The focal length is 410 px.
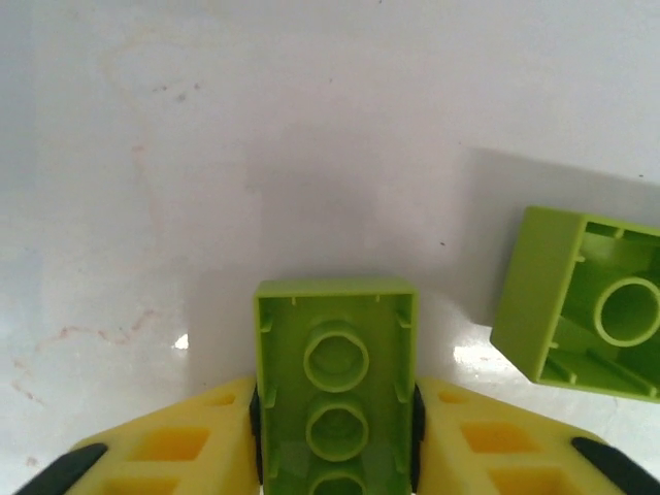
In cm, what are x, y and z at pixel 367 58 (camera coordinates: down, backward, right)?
(-3.9, -8.3, 0.8)

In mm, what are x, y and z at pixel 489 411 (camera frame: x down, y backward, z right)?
(30, -72, 29)

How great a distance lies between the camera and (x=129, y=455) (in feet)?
0.20

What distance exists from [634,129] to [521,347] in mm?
55

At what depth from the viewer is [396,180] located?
0.288 feet

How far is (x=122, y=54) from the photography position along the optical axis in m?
0.08

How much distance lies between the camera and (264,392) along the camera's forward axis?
0.08 m

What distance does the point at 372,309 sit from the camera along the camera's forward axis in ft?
0.26

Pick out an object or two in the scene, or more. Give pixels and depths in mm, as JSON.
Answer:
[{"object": "lime brick", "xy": [335, 376], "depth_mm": 79}, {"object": "white table", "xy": [206, 155], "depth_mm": 85}]

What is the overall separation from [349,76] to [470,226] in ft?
0.14

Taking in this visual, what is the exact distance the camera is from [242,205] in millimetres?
87

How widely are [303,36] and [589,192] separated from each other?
0.07 metres

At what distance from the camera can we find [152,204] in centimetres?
8.6

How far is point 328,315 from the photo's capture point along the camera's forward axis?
80mm

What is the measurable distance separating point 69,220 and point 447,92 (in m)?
0.08
